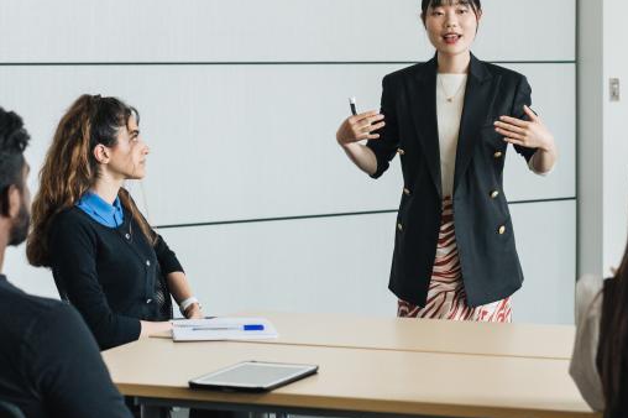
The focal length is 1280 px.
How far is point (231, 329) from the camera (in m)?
3.143
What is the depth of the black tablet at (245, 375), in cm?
266.8
